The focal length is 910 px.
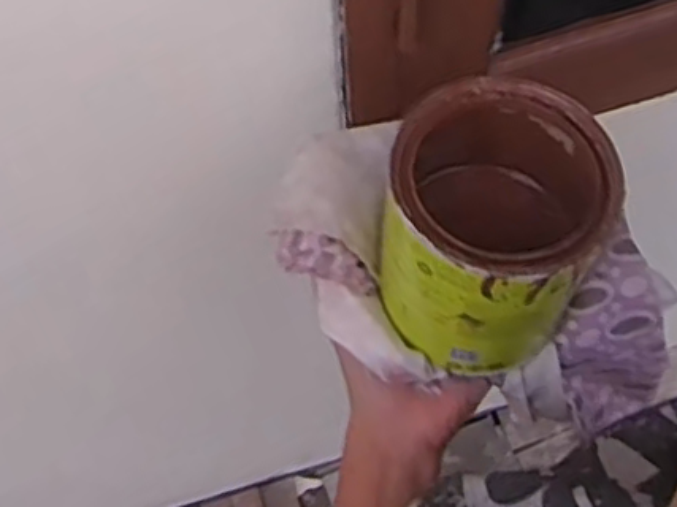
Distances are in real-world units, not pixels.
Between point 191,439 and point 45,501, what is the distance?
0.232 metres

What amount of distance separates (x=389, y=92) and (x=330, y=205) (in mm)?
151

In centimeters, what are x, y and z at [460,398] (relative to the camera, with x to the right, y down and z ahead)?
(6.6, 7.9, 49.2)

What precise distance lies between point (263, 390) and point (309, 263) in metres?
0.971

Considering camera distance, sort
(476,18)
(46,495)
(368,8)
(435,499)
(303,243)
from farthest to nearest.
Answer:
1. (46,495)
2. (476,18)
3. (368,8)
4. (303,243)
5. (435,499)

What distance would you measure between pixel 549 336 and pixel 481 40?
0.740 feet

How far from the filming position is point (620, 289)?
19.25 inches

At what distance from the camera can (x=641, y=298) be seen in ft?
1.611

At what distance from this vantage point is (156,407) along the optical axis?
4.573 ft

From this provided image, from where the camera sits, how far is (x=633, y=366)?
0.525 m

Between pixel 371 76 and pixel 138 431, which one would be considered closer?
pixel 371 76

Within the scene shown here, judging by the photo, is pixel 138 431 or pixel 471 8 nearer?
pixel 471 8

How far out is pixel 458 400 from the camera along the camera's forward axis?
49.1 cm

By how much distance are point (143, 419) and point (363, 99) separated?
3.072 feet

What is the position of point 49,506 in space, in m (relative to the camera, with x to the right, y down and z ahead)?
(-0.438, 0.384, 1.397)

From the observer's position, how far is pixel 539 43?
2.039 ft

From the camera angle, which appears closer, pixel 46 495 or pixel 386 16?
pixel 386 16

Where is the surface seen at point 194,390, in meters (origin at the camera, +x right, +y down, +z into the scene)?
(-0.220, 0.210, 1.398)

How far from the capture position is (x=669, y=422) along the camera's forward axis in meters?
0.360

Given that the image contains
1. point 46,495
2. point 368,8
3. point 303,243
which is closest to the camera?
point 303,243

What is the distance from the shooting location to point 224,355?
1.398 m

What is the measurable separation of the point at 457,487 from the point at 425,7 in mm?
287

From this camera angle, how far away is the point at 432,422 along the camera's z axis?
1.587 ft
